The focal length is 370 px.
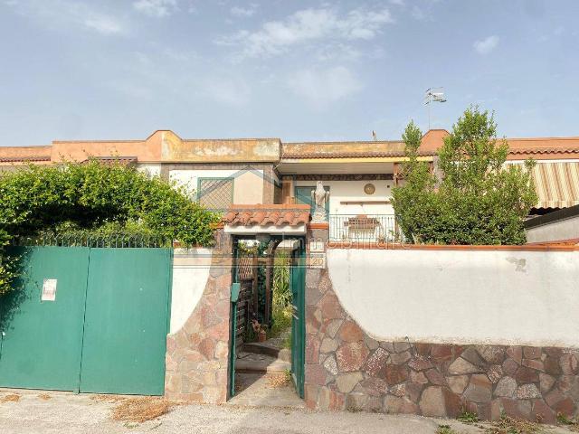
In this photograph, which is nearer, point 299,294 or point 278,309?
point 299,294

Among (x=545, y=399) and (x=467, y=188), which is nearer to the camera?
(x=545, y=399)

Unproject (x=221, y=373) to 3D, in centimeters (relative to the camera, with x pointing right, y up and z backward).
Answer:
(-121, -278, -664)

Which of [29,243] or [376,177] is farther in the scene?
[376,177]

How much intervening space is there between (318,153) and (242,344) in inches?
365

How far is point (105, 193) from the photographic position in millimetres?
7758

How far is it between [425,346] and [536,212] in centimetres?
967

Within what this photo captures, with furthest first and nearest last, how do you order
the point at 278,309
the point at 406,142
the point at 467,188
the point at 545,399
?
the point at 278,309 > the point at 406,142 > the point at 467,188 > the point at 545,399

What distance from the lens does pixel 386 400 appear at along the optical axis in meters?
6.26

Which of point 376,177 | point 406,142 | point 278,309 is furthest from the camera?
point 376,177

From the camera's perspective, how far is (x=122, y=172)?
8.15m

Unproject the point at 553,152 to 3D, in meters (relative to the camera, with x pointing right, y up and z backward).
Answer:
(9.91, 2.43, -14.07)

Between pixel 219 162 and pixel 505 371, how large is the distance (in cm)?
1329

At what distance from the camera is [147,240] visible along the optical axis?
7.27m

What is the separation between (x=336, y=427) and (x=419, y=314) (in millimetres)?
2267

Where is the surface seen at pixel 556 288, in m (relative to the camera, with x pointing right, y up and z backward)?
(4.43, -1.19, -6.21)

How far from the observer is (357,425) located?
18.8ft

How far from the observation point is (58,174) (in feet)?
24.6

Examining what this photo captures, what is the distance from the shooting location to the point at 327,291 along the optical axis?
21.8 ft

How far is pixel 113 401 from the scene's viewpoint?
647 cm

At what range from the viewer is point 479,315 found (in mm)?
6320

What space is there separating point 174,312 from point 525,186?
27.5 ft

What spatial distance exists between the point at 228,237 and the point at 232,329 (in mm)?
1714
